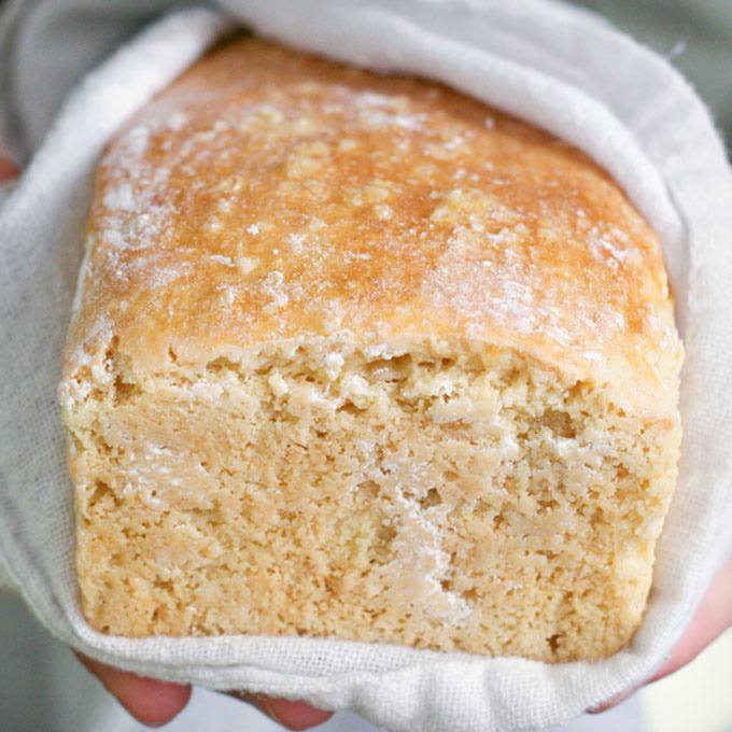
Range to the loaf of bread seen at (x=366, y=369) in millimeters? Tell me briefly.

Estimated at 309 millimetres.

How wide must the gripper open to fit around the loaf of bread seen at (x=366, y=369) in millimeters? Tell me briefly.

Something like 112 millimetres.

